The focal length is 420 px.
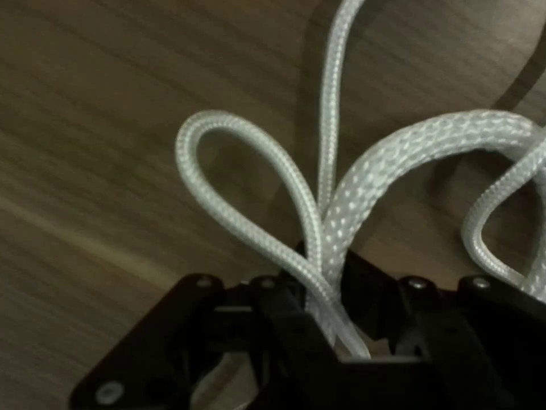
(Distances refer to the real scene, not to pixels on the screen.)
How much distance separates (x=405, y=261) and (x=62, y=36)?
157 mm

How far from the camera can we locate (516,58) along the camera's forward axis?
6.14 inches

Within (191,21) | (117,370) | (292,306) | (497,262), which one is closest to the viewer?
(117,370)

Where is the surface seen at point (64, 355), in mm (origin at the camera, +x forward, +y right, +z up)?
(182, -94, -68)

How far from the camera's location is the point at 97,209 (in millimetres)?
162

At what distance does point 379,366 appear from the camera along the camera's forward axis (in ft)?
0.309

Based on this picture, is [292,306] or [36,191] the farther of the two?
[36,191]

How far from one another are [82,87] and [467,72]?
0.457 feet

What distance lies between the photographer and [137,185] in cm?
16.0

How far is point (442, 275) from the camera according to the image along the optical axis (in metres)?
0.182

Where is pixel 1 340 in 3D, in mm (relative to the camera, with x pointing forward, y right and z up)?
(177, -121, -60)

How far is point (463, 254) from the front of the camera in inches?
7.05

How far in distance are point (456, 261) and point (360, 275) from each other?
0.207ft

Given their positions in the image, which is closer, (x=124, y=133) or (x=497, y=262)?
(x=124, y=133)

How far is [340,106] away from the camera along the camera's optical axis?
156mm

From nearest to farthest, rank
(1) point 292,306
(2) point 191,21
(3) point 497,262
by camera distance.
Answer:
(1) point 292,306, (2) point 191,21, (3) point 497,262

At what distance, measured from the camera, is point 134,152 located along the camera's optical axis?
15.6 centimetres

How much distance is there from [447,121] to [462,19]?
1.43 inches

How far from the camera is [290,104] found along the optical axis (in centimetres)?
15.5

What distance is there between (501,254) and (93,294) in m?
0.172

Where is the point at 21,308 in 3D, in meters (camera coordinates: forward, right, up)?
(0.173, -0.109, -0.045)

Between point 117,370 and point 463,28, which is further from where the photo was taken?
point 463,28

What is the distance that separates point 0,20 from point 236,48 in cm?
8.2
